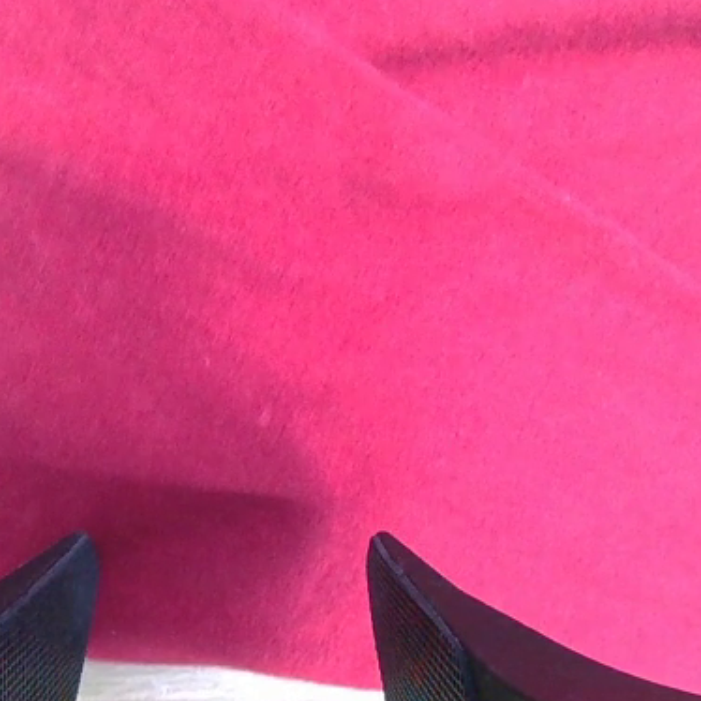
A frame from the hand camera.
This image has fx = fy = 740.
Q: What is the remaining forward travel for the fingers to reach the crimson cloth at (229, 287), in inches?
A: 1.5
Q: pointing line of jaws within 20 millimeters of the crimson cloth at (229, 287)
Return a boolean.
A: False
